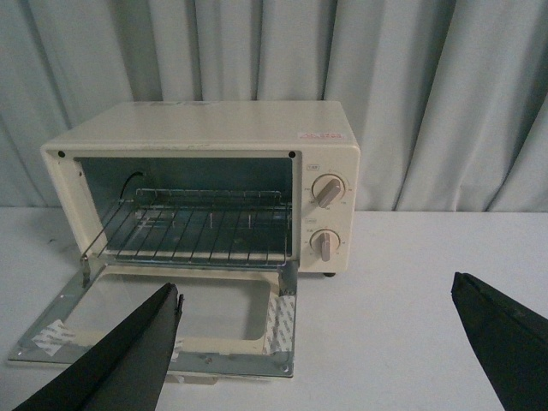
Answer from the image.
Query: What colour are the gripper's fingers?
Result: Black
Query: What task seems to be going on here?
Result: The gripper seems to be working with a toaster oven, perhaps to close its door or put something in it.
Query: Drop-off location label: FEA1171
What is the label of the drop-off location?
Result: The drop-off location label is FEA1171.
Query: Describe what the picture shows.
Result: A cream toaster oven with its door open and a wire rack inside sits on a white surface in front of pale curtains, with dark gripper fingers at the lower edges.
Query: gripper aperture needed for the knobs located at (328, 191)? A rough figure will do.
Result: ~4 cm
